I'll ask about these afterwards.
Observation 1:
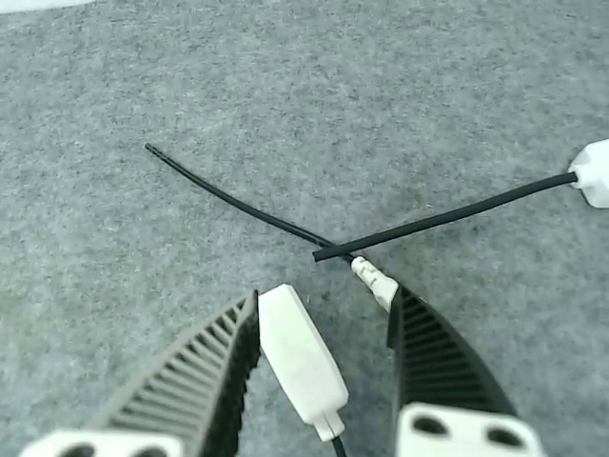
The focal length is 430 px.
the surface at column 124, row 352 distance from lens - 7.3 inches
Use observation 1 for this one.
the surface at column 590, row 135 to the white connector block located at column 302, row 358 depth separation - 3.0 inches
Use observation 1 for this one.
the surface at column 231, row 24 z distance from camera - 11.2 inches
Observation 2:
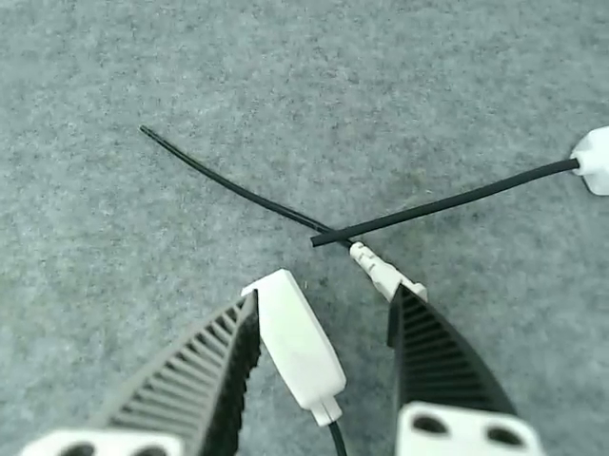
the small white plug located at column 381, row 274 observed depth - 7.1 inches
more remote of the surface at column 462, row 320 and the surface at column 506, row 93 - the surface at column 506, row 93
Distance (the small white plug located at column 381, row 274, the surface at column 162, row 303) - 3.8 inches
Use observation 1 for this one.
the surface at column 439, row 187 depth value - 8.7 inches
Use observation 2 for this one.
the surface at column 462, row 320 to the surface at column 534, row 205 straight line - 2.8 inches
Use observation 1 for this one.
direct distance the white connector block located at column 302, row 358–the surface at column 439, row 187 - 4.6 inches
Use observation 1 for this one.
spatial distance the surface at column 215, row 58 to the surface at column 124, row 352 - 7.1 inches
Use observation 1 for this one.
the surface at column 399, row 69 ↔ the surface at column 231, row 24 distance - 4.5 inches
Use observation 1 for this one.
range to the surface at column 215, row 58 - 10.6 inches
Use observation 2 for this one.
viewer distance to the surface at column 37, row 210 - 8.4 inches
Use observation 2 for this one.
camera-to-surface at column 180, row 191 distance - 8.5 inches
